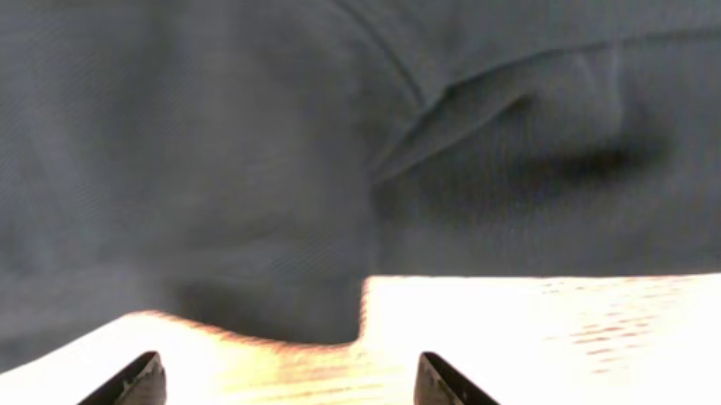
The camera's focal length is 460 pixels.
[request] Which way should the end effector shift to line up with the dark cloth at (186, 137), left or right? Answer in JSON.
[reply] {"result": "left"}
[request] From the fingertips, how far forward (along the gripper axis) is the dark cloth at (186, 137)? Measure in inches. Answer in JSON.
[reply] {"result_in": 2.0}
